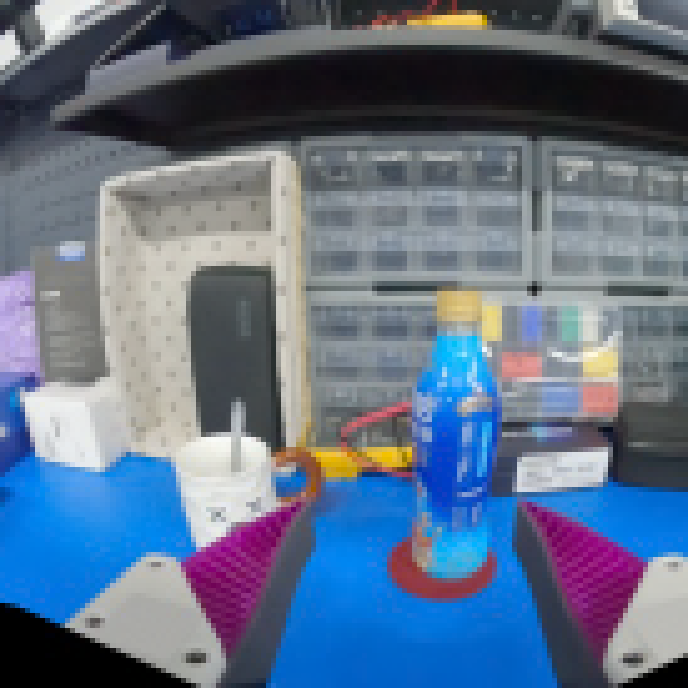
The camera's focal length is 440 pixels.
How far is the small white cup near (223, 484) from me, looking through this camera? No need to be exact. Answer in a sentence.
The camera is 30 centimetres from the small white cup near (223, 484).

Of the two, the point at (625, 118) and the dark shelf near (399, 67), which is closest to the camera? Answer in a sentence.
The closer one is the dark shelf near (399, 67).

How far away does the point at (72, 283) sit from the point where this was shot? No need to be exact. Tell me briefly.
Estimated at 54 centimetres.

